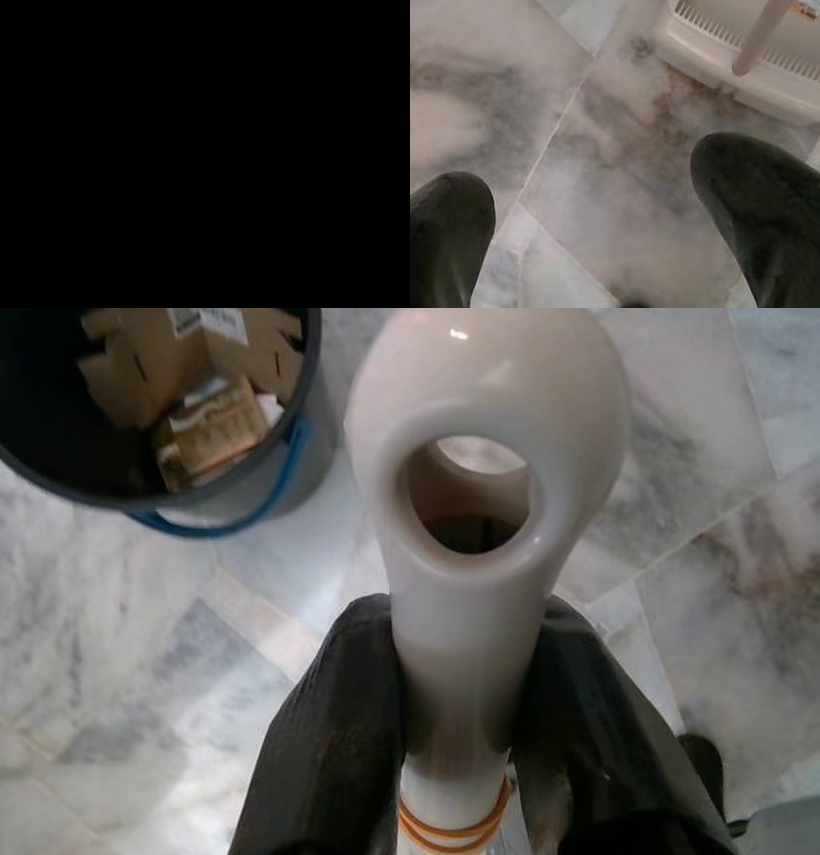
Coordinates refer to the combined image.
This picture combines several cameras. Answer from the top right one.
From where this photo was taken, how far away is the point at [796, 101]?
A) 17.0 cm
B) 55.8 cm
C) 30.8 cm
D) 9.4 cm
B
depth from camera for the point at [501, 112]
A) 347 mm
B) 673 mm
B
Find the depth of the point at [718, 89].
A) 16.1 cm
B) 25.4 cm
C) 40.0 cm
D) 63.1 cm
D
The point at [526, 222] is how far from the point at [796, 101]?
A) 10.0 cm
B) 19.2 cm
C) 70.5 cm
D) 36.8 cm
D
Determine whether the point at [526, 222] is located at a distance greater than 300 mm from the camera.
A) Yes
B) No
A
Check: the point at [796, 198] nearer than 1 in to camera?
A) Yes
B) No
B
